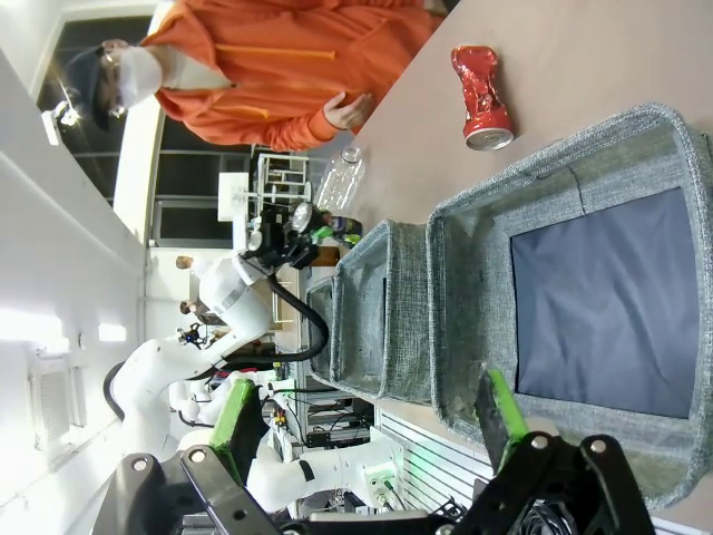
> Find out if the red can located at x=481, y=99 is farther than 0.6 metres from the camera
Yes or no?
No.
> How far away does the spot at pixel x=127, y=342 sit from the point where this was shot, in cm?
415.9 centimetres.
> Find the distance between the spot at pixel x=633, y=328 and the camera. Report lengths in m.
0.253 metres.
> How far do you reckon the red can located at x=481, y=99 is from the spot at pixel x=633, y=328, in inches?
10.6 inches.
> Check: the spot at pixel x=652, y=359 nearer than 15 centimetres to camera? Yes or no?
No.
